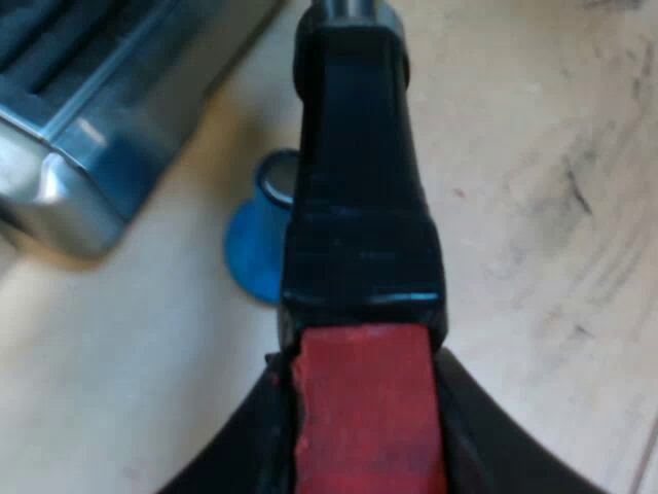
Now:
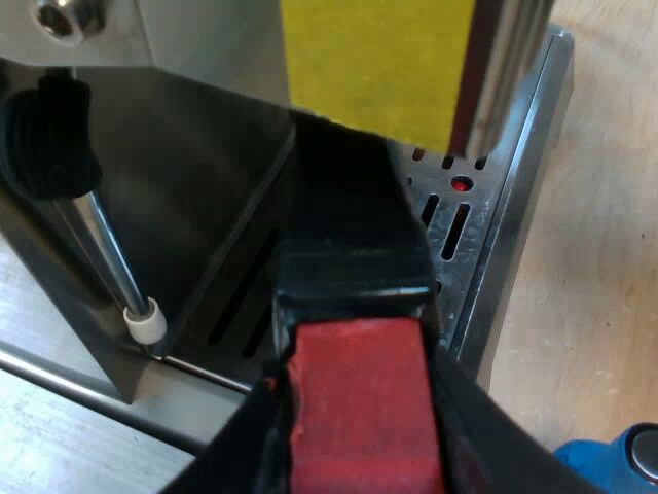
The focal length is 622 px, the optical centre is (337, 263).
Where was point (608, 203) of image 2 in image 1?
out of view
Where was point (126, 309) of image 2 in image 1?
out of view
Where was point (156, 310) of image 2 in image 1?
out of view
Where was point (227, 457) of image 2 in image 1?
on the gripper
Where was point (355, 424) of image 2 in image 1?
moved
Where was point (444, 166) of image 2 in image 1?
out of view
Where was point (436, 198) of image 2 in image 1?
out of view
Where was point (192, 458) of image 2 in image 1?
on the gripper
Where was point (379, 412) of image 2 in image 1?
moved
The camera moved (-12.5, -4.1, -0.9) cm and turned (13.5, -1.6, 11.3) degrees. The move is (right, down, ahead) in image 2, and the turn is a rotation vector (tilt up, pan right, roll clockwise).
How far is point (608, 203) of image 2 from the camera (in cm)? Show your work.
Same point in image 1: out of view, so can't triangulate
Depth ≈ 38.3 cm
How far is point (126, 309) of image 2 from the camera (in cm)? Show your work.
Same point in image 1: out of view, so can't triangulate
Depth ≈ 22.1 cm
